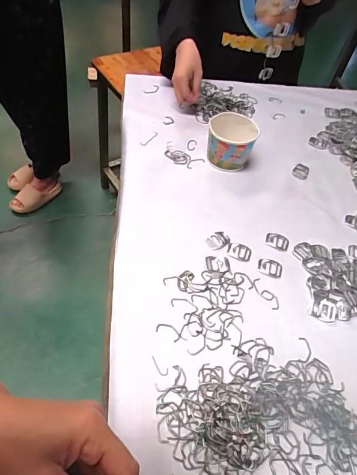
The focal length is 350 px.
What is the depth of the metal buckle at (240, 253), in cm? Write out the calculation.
Edges: (227, 247), (251, 256)
True size ≈ 4.0 cm
Apparent size = √((251 − 227)² + (256 − 247)²) = 26 px
Distance from the camera = focal length × true size ÷ apparent size = 350 × 4.0 ÷ 26 = 53.8 cm
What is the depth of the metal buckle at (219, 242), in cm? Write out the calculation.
Edges: (210, 248), (227, 235)
True size ≈ 3.6 cm
Apparent size = √((227 − 210)² + (248 − 235)²) = 21 px
Distance from the camera = focal length × true size ÷ apparent size = 350 × 3.6 ÷ 21 = 60.0 cm
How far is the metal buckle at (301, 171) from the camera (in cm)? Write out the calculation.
Edges: (293, 169), (307, 176)
True size ≈ 3.3 cm
Apparent size = √((307 − 293)² + (176 − 169)²) = 16 px
Distance from the camera = focal length × true size ÷ apparent size = 350 × 3.3 ÷ 16 = 72.2 cm
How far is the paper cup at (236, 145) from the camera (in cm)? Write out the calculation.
Edges: (233, 112), (233, 171)
True size ≈ 11.4 cm
Apparent size = 171 − 112 = 59 px
Distance from the camera = focal length × true size ÷ apparent size = 350 × 11.4 ÷ 59 = 67.6 cm
